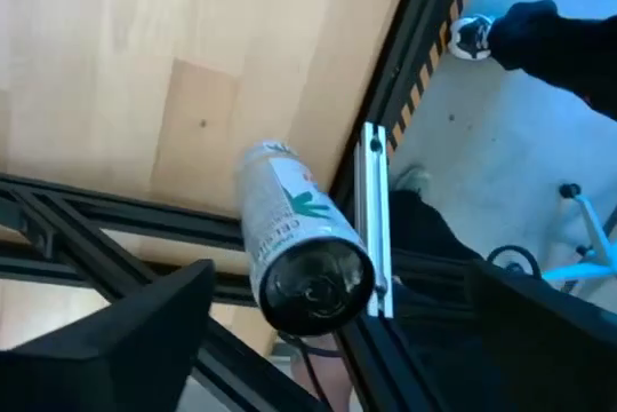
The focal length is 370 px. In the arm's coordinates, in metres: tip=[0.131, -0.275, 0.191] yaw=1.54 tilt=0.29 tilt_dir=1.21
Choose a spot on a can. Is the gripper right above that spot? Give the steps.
Can: at (313, 276)
Where the gripper would land: (244, 125)
Error right in the image ≈ 0.011 m
Error up in the image ≈ -0.044 m
Image right, in the arm's axes = (cos(yaw), sin(yaw)) = (cos(1.54), sin(1.54)) = (0.031, 1.000)
Image up, in the arm's axes = (-sin(yaw), cos(yaw)) = (-1.000, 0.031)
Move = error right × image right + error up × image up = 0.011 × (0.031, 1.000) + (-0.044) × (-1.000, 0.031) = (0.044, 0.010) m
New position = tip + move = (0.131, -0.275) + (0.044, 0.010) = (0.175, -0.265) m
Length of the move = √(0.044² + 0.010²) = 0.045 m
Lined up (within 0.02 m)? 0.045 ≥ 0.02, so no
